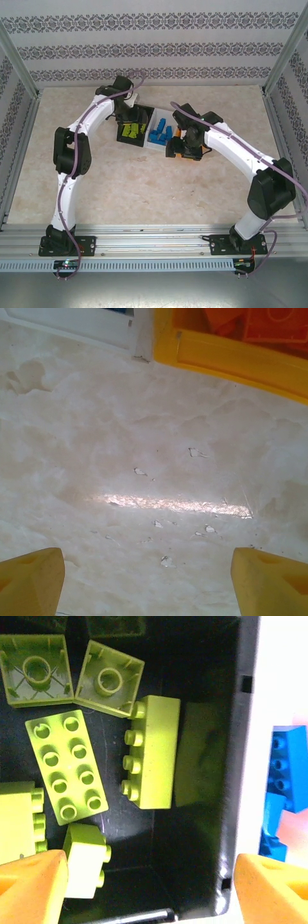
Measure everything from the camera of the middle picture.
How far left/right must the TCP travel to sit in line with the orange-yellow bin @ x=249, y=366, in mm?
59 mm to the right
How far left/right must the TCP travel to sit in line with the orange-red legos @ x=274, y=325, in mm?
67 mm to the right
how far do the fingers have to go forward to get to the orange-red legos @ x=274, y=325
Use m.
0.080 m
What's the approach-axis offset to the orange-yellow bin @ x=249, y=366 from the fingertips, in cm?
8.6 cm
